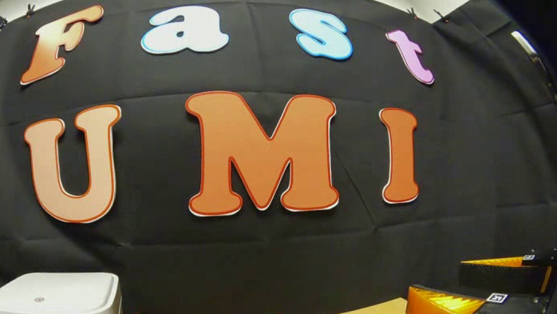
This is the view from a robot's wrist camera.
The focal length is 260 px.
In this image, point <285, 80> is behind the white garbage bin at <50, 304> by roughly 47.0 centimeters.
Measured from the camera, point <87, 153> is 50.1 centimeters away.
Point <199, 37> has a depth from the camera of 65.7 centimeters.
